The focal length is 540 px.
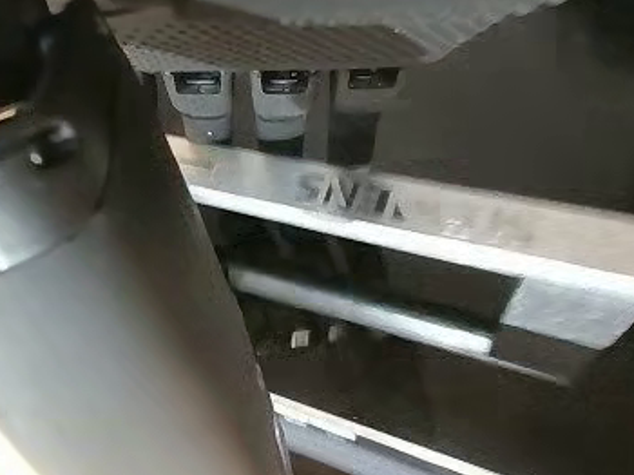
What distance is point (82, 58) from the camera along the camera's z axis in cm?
6.0

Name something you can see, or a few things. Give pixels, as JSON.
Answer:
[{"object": "silver handle bar", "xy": [439, 223]}]

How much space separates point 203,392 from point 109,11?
0.05m

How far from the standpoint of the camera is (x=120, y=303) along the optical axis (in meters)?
0.06

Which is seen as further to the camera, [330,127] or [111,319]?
[330,127]

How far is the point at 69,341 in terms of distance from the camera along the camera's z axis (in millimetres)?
60

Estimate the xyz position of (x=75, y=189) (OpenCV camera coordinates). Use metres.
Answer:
(-0.026, -0.005, 0.057)

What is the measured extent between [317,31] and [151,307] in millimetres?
44

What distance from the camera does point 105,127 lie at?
61 millimetres

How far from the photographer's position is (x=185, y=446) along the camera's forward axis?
0.08 m

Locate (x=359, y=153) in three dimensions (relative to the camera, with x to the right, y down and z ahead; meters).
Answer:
(0.012, -0.024, 0.166)

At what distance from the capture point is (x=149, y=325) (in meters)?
0.06

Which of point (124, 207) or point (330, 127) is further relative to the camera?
point (330, 127)

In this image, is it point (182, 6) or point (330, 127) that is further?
point (330, 127)

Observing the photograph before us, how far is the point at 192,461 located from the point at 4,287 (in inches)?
1.66

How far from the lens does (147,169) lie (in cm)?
6.8

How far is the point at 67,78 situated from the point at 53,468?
5.7 cm

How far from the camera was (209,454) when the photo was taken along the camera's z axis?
8.3 centimetres
